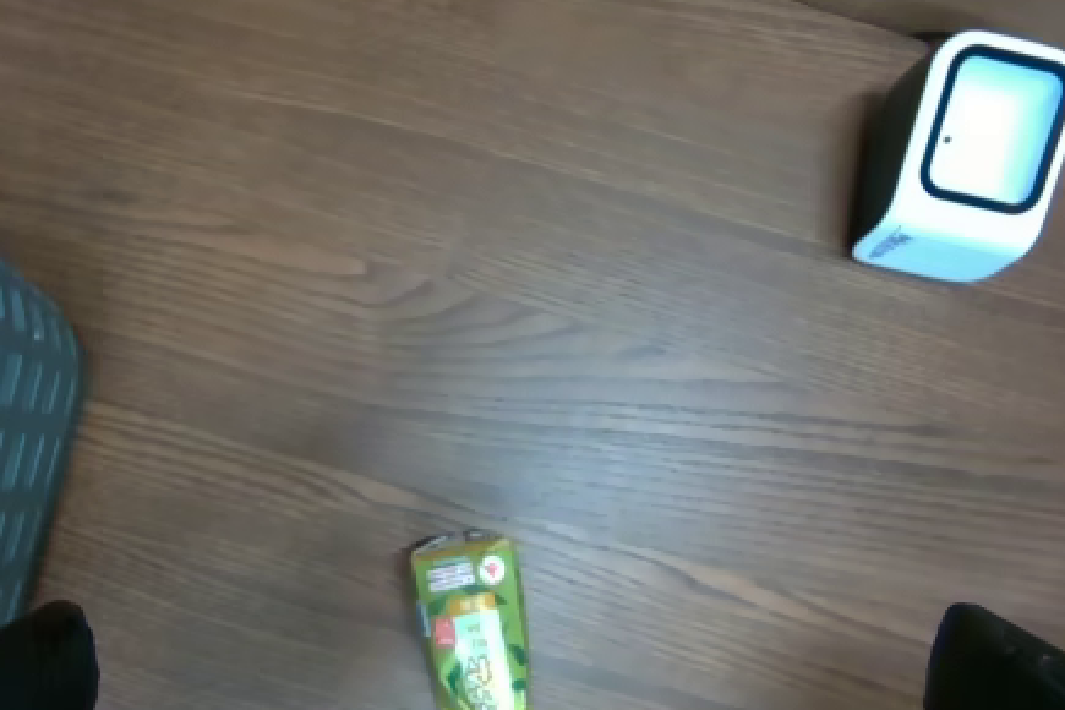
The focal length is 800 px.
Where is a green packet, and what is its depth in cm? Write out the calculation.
Pixel: (463, 561)
Opposite edges: (433, 678), (527, 662)
Span in pixels = √((527 − 433)² + (678 − 662)²) = 95 px
True span ≈ 4.9 cm
Distance from the camera = focal length × true span ÷ span in pixels = 800 × 4.9 ÷ 95 = 41.3 cm
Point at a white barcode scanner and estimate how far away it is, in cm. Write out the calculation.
Pixel: (970, 128)
Opposite edges: (931, 278), (996, 34)
Span in pixels = √((996 − 931)² + (278 − 34)²) = 253 px
True span ≈ 13.9 cm
Distance from the camera = focal length × true span ÷ span in pixels = 800 × 13.9 ÷ 253 = 44.0 cm
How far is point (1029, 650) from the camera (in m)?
0.076
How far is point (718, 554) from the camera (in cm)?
46.8
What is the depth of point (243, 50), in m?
0.492
